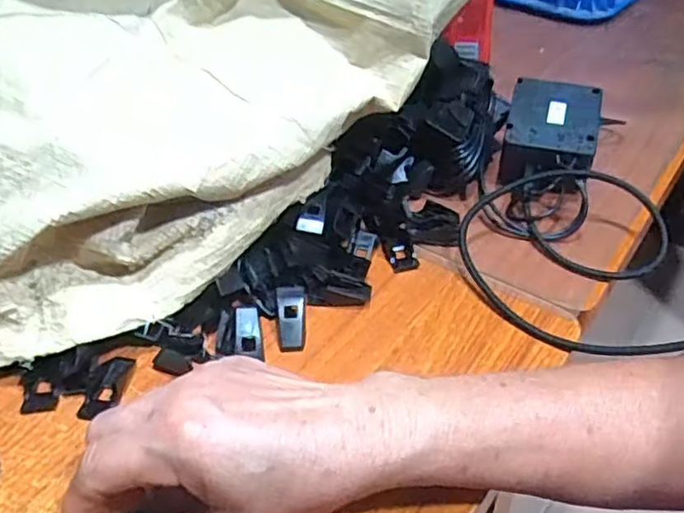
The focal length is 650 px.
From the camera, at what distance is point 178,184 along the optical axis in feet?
1.208

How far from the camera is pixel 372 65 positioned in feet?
1.507

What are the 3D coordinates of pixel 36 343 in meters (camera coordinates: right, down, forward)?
(-0.170, 0.049, 0.375)

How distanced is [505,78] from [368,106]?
0.349 m

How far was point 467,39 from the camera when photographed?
66.7cm

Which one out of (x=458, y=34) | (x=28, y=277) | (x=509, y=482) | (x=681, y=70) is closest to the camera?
(x=509, y=482)

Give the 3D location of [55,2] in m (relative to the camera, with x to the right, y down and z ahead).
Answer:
(-0.188, -0.167, 0.444)

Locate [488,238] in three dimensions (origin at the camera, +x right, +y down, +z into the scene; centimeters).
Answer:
(11.0, -1.4, 47.7)

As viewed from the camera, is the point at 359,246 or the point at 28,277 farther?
the point at 359,246

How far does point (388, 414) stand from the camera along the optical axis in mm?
282

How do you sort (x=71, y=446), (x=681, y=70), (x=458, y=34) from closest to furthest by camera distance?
(x=71, y=446)
(x=458, y=34)
(x=681, y=70)

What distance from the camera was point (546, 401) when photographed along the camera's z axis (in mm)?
298

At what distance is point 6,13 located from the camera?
1.416 ft

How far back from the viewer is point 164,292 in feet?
1.293

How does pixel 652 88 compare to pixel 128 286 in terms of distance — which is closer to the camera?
pixel 128 286

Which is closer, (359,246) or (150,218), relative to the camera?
(150,218)

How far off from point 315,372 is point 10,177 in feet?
0.655

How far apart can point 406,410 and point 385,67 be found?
0.266m

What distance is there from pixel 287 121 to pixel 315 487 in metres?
0.226

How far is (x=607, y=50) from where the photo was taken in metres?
0.767

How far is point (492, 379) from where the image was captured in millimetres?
313

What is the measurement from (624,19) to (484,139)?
0.473 meters

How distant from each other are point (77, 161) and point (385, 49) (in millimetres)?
217
